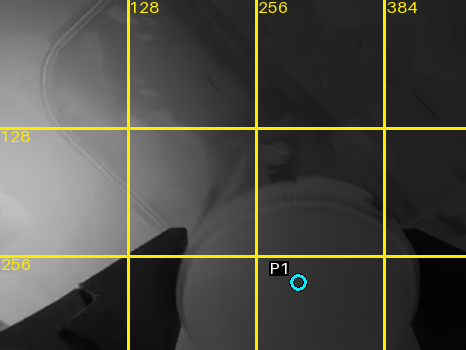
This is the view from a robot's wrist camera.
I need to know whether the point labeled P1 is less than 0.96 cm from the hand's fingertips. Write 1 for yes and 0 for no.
0
